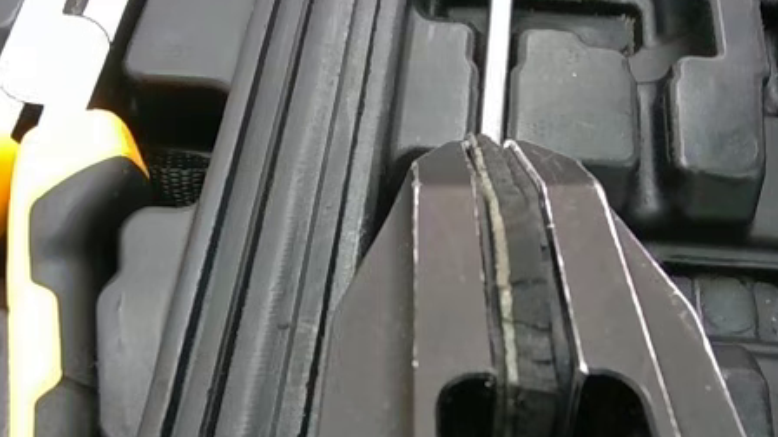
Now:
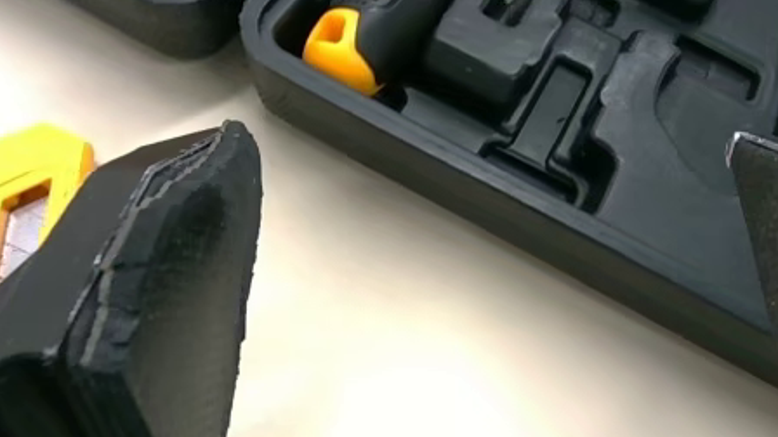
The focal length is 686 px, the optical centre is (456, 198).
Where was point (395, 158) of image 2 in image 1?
out of view
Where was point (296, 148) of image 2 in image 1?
out of view
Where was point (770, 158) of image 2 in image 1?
on the gripper
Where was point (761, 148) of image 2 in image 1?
on the gripper
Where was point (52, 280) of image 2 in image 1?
on the gripper
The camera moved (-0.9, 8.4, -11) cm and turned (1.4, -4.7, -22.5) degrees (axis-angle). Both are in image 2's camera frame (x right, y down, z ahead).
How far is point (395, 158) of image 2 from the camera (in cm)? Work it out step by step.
Same point in image 1: out of view, so can't triangulate
Depth: about 16.2 cm
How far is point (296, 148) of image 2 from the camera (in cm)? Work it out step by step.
Same point in image 1: out of view, so can't triangulate
Depth: about 17.8 cm
